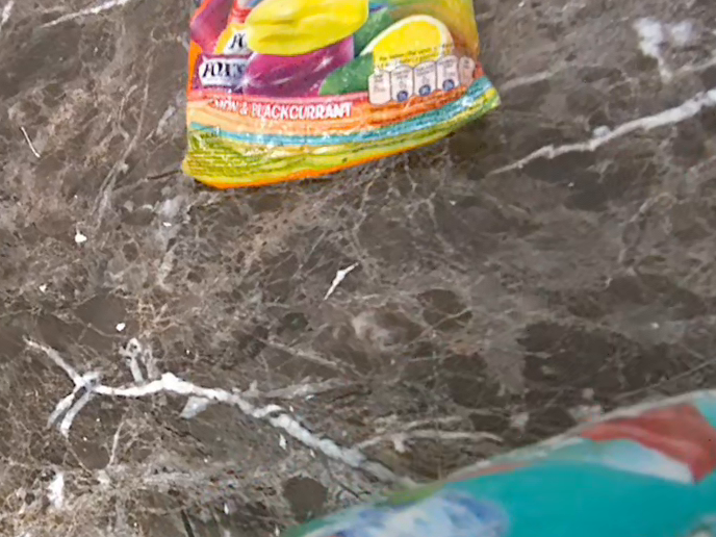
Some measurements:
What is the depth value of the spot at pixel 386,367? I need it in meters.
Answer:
Roughly 0.285 m from the viewpoint.
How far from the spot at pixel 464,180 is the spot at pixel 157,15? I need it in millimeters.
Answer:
Roughly 193 mm.
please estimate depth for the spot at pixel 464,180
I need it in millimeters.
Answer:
Roughly 310 mm from the viewpoint.
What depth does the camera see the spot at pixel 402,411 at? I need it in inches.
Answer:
Its depth is about 10.9 in.
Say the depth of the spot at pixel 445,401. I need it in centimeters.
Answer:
I'd estimate 27.6 cm.
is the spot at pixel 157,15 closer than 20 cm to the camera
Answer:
no
